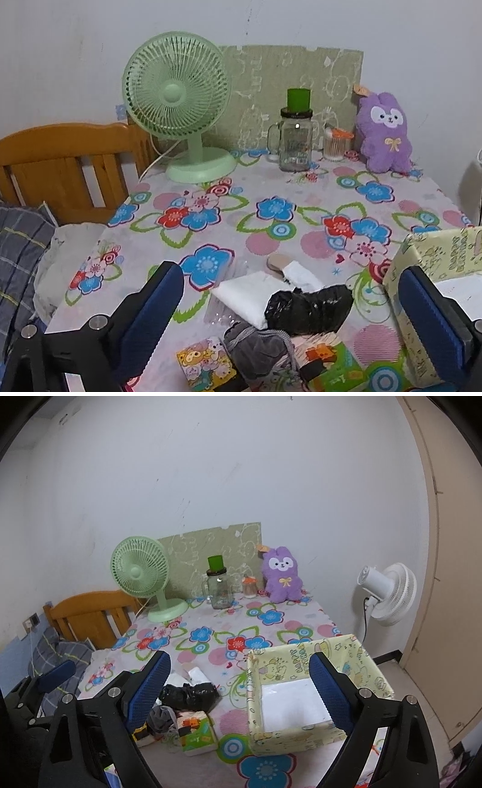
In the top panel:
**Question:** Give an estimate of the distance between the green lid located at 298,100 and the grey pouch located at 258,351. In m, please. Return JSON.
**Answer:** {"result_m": 0.490}

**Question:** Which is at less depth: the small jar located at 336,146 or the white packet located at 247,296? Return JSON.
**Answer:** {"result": "white packet"}

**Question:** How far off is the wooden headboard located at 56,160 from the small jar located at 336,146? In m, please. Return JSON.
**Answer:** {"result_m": 0.869}

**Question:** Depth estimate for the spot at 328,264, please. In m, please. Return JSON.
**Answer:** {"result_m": 0.375}

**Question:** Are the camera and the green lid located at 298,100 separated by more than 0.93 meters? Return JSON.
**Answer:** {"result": false}

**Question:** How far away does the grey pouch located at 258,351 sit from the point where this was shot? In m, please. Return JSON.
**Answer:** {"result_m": 0.238}

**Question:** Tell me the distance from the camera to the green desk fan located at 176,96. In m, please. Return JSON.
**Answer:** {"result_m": 0.473}

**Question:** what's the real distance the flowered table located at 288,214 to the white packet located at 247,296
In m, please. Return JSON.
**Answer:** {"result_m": 0.239}

